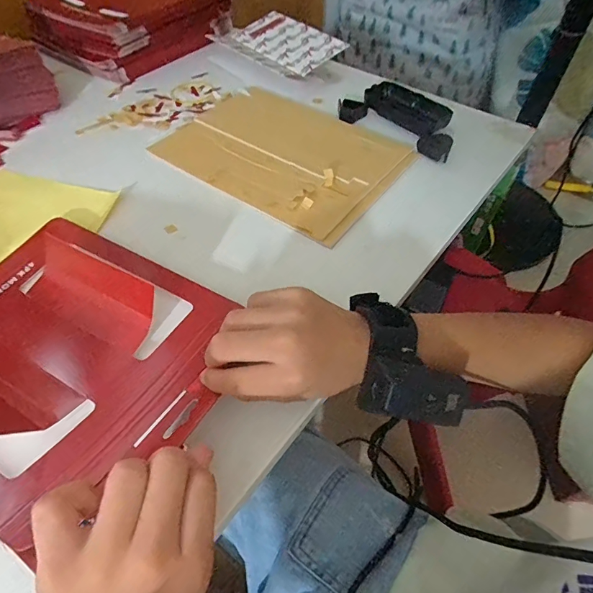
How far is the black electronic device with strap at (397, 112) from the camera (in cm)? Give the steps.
Endpoints: (338, 100), (450, 149)
Physical size ≈ 15.4 cm
Size in pixels = √((450 − 338)² + (149 − 100)²) = 122 px
Focal length ≈ 400 px
Distance from the camera = focal length × physical size / size in pixels = 400 × 15.4 / 122 = 50.5 cm
